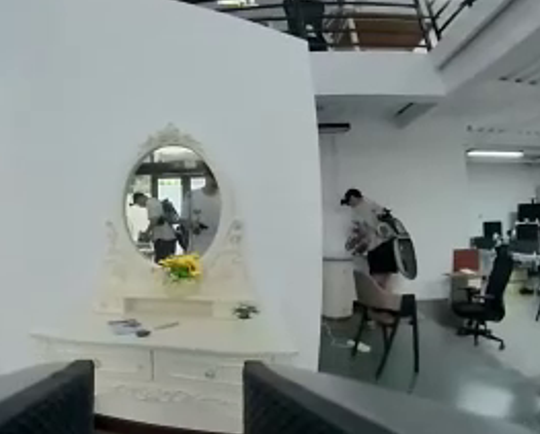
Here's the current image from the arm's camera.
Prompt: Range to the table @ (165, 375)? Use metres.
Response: 1.0 m

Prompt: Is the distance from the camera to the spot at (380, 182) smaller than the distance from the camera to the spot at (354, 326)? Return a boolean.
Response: false

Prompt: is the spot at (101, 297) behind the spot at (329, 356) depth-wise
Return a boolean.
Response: false

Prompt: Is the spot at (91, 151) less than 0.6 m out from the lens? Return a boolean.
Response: false

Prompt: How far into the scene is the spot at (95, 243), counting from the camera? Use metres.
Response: 1.3 m

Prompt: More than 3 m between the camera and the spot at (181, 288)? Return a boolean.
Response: false

